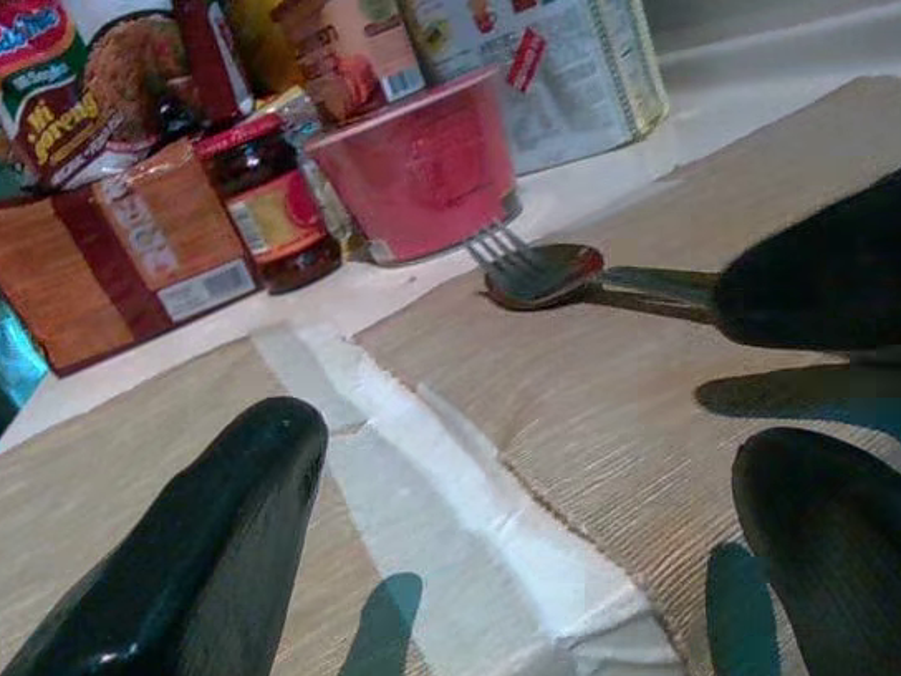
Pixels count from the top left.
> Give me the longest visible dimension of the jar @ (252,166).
10.5 centimeters
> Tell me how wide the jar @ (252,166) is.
5.4 centimeters
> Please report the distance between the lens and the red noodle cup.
37.5 centimeters
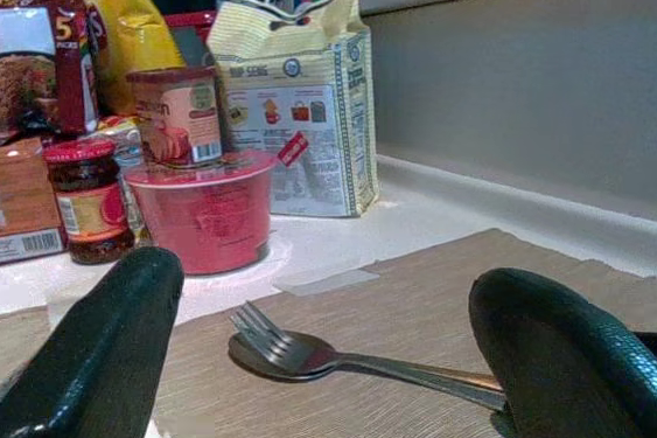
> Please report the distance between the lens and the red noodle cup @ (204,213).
36.8 centimeters
